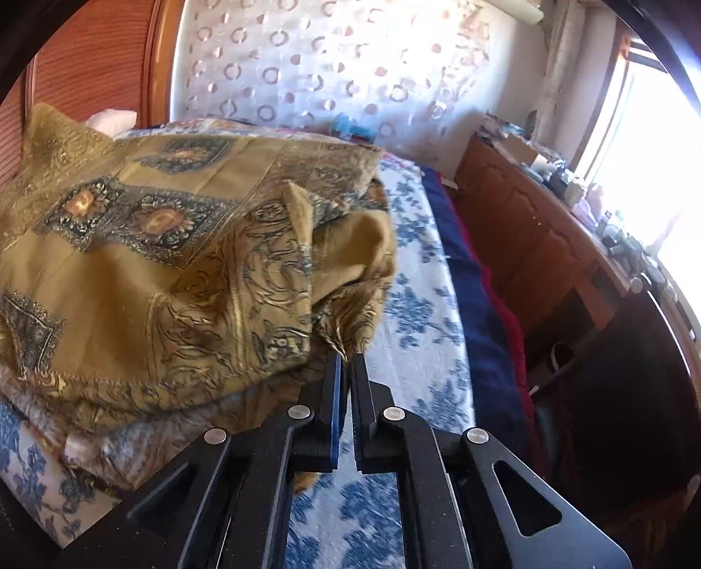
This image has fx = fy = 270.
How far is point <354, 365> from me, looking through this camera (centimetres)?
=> 10 centimetres, roughly.
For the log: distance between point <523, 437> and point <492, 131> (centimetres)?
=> approx 192 centimetres
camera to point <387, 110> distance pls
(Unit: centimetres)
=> That's 162 centimetres.
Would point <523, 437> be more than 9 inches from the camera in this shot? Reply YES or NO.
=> YES.
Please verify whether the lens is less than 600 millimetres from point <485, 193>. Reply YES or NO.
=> NO.
